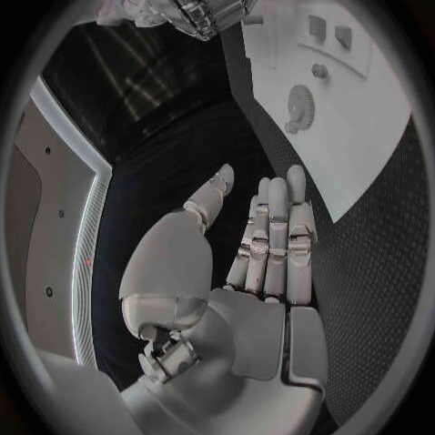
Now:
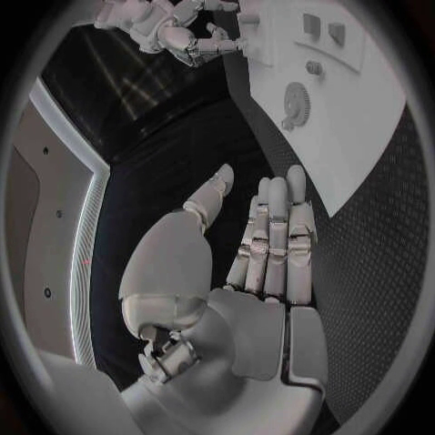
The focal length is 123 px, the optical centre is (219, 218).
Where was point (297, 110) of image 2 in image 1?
[301, 113]
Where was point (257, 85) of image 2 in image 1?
[260, 86]
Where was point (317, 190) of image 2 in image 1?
[320, 195]
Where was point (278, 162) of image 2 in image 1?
[280, 164]
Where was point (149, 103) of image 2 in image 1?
[152, 103]
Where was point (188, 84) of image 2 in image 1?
[191, 84]
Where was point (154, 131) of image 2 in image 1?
[156, 131]
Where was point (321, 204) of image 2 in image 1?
[325, 209]
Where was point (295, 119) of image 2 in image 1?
[299, 122]
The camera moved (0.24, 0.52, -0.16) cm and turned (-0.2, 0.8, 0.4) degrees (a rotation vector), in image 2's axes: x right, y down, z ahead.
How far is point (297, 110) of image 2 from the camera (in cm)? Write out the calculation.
Same point in image 1: (301, 113)
Lens distortion: too large to triangulate
Depth ~ 15.0 cm
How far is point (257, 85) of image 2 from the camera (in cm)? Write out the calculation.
Same point in image 1: (260, 86)
Lens distortion: too large to triangulate
Depth ~ 28.0 cm
